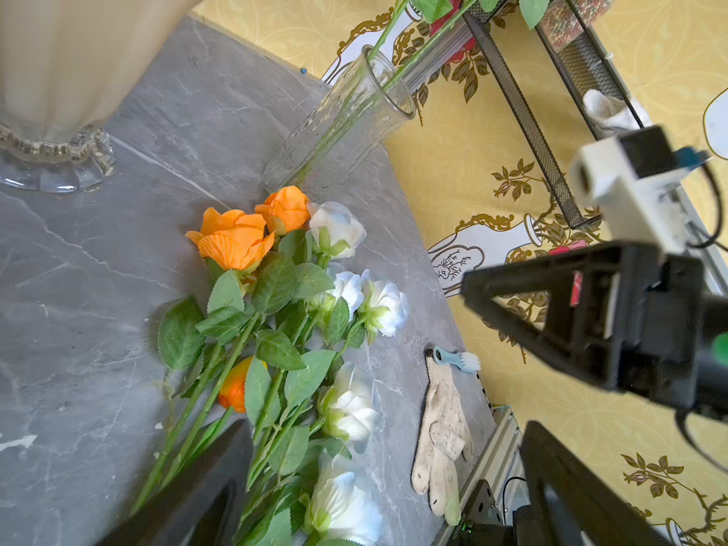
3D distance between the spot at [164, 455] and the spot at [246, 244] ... 0.165 m.
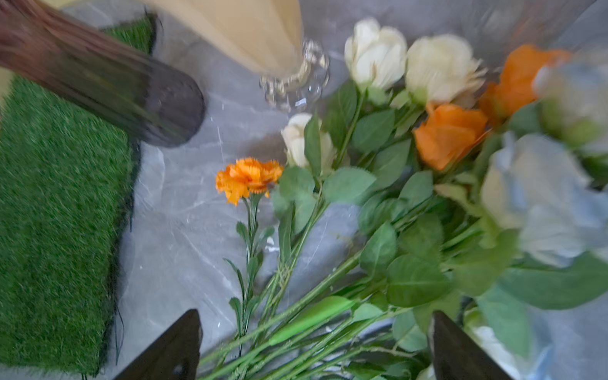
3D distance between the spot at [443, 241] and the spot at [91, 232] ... 0.455 m.
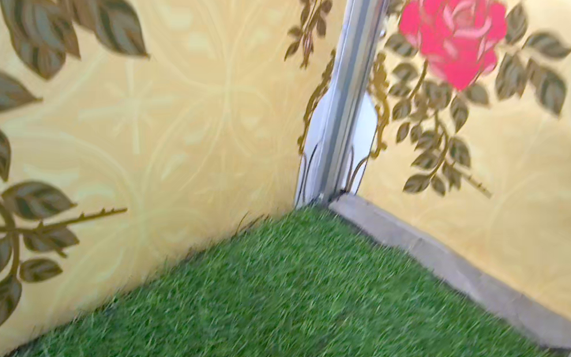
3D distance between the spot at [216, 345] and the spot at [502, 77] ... 0.392 m.
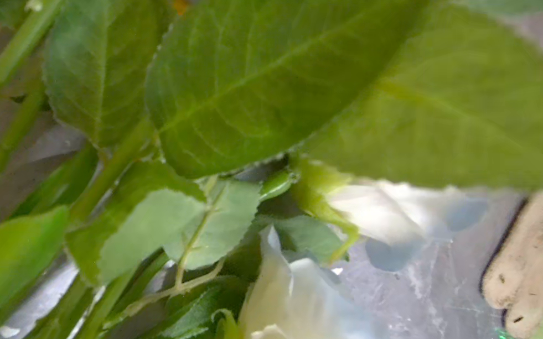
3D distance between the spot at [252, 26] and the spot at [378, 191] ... 0.074 m.
